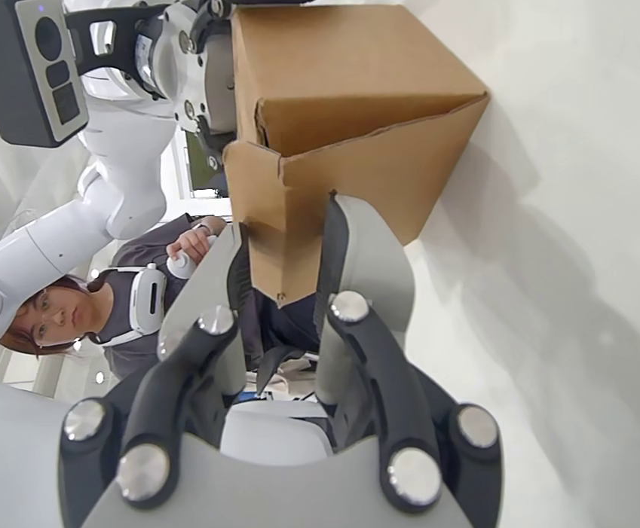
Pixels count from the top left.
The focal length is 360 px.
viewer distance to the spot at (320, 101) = 10.1 cm
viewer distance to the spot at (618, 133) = 7.7 cm
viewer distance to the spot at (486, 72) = 11.2 cm
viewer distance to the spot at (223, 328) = 8.3 cm
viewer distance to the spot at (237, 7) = 13.8 cm
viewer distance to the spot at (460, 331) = 15.4 cm
